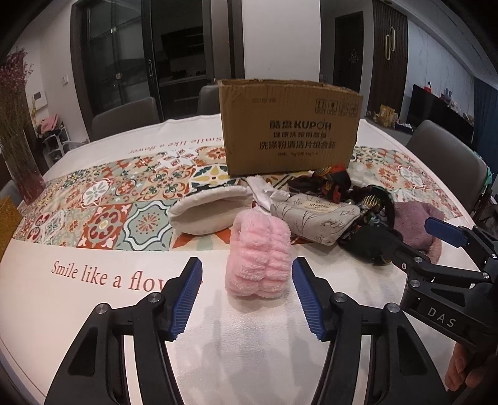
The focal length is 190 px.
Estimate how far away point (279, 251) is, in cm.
16.0
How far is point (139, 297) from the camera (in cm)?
16.9
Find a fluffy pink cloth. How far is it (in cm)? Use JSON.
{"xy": [260, 263], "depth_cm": 14.8}
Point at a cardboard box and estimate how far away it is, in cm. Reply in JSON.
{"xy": [279, 125], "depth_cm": 25.8}
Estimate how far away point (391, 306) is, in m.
0.062
